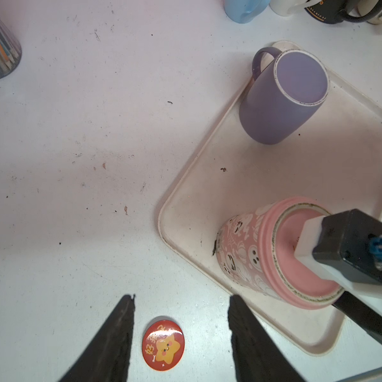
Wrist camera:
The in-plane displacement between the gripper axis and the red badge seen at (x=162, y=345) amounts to 1.9 cm left and 17.4 cm down.
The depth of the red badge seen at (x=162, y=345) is 24.5 cm.
